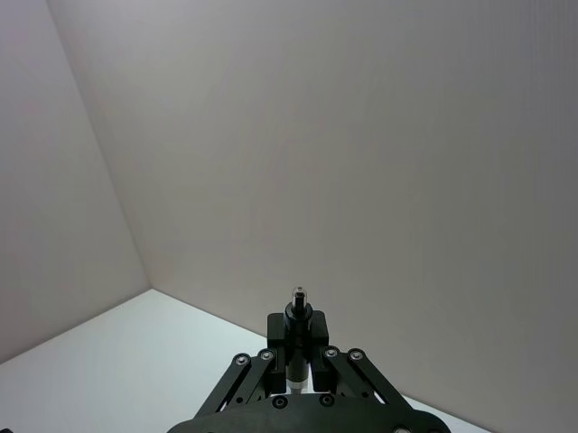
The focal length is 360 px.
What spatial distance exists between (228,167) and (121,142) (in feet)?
1.235

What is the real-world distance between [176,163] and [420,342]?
482 millimetres

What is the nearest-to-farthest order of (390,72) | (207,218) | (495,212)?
(495,212) → (390,72) → (207,218)

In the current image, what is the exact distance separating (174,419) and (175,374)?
0.091 metres

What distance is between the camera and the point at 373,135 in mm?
345

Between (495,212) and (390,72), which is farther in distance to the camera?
(390,72)

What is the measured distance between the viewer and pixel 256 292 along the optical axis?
601 millimetres

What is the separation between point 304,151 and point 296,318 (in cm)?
28.9

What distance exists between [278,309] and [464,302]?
0.304 m

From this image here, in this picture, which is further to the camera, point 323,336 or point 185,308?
point 185,308

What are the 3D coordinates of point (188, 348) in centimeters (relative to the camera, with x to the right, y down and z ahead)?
(-17.5, 23.5, 63.0)

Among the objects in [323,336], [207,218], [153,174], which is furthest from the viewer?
[153,174]

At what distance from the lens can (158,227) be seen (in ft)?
2.625

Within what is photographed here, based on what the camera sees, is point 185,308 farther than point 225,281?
Yes

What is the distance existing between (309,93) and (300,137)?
52mm

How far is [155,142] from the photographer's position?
2.164 feet

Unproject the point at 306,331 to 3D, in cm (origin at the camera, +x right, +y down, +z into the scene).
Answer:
(0.9, 5.0, 15.4)

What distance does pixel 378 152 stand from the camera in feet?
1.140

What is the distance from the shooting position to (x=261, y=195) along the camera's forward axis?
0.500 meters

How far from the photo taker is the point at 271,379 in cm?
14.4

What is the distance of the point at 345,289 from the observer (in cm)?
45.0

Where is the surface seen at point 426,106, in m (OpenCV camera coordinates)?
(0.119, -0.093, 0.300)

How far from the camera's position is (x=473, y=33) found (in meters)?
0.258
